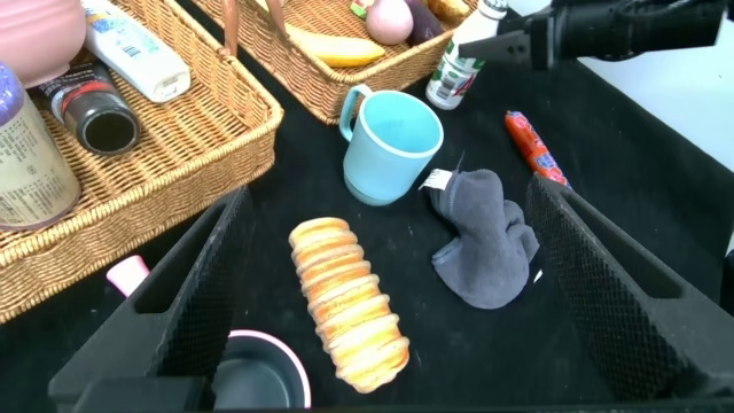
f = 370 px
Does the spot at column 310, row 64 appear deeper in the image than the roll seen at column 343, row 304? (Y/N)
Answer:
Y
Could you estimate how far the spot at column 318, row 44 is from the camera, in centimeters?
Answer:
44.4 cm
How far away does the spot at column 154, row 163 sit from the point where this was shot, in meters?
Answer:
0.342 m
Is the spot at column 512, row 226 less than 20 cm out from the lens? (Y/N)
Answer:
N
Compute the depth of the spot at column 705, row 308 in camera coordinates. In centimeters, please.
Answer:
7.2 cm
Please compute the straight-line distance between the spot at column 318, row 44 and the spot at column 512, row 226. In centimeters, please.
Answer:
30.5 cm
